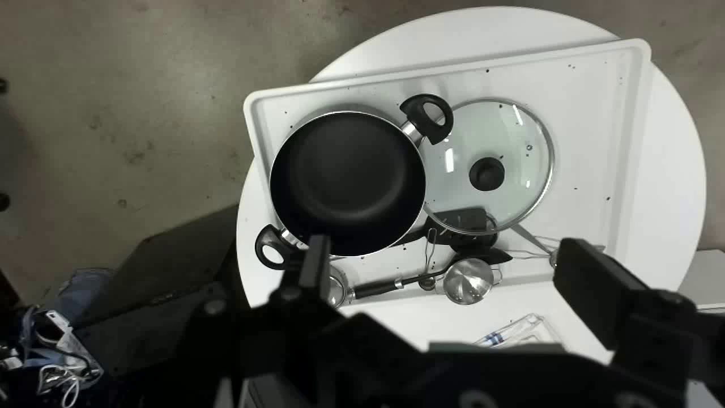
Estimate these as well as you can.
What's the loop handle's width?
(A) 7.6 cm (B) 1.7 cm (C) 0.8 cm (D) 3.6 cm
Answer:
(A) 7.6 cm
Need depth of the loop handle from the camera.
(A) 88.9 cm (B) 131.7 cm (C) 59.9 cm
Answer:
(C) 59.9 cm
